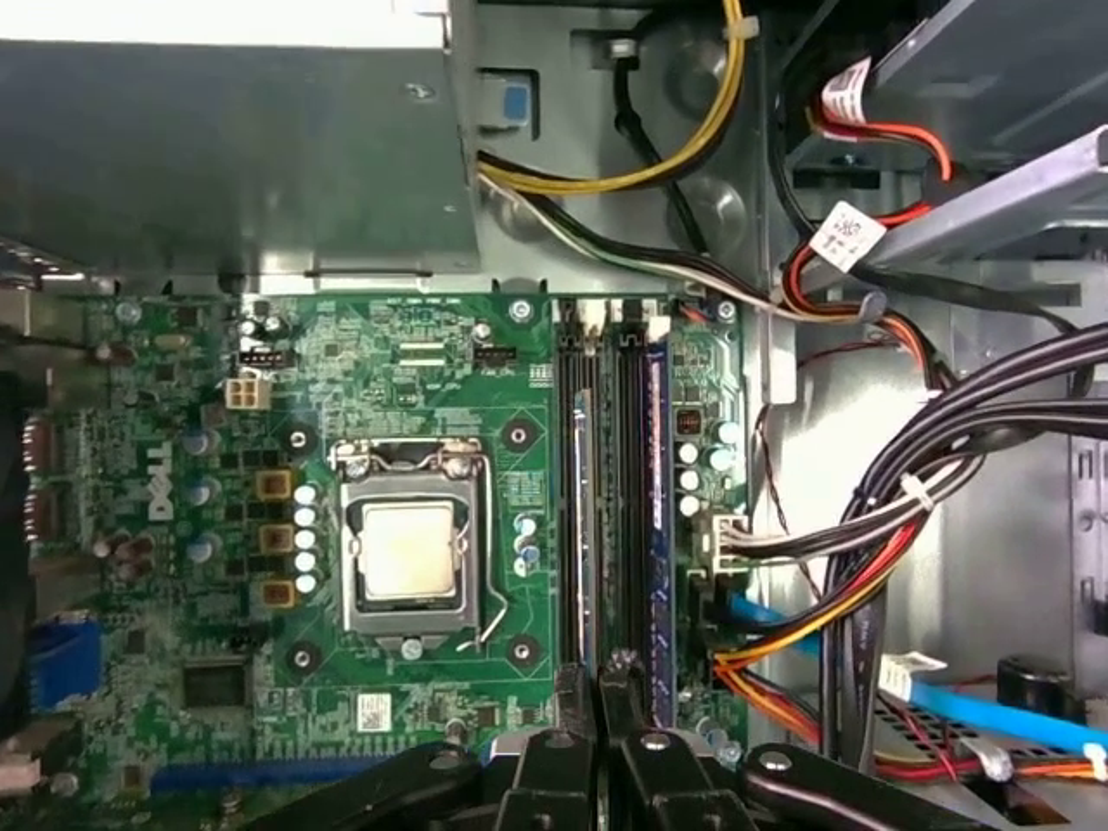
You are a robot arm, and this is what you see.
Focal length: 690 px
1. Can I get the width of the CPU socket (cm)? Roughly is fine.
5
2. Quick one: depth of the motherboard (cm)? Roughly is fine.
23
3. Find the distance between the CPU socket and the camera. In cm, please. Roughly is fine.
23
